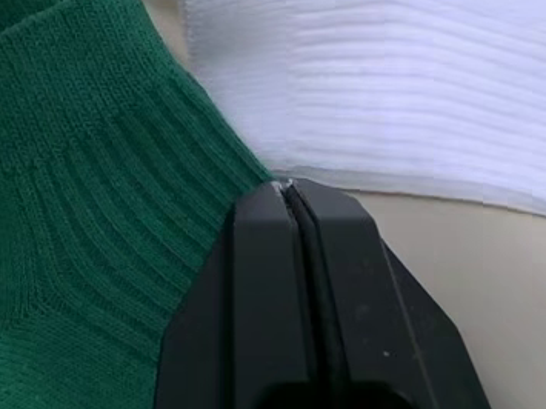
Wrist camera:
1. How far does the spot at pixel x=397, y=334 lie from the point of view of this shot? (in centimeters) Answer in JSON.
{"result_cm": 6}
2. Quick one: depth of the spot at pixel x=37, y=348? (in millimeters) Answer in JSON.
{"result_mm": 90}
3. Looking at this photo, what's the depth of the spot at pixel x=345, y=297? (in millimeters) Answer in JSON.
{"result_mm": 66}
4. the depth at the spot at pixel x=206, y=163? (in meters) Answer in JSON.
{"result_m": 0.10}
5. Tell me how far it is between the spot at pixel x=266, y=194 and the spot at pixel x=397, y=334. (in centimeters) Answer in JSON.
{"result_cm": 3}
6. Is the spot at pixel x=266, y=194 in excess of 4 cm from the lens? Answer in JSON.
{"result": true}
